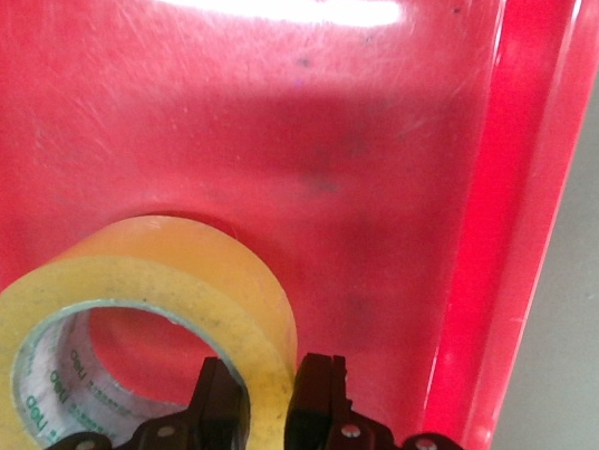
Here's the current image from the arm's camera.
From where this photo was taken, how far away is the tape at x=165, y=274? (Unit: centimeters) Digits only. 12.6
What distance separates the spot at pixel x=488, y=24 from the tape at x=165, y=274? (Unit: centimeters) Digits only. 14.8
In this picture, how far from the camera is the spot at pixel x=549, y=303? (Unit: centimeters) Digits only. 20.9
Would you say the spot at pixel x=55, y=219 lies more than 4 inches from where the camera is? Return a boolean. true
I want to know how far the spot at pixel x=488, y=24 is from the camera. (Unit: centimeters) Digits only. 16.5
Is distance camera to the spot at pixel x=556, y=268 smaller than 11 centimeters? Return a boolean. false
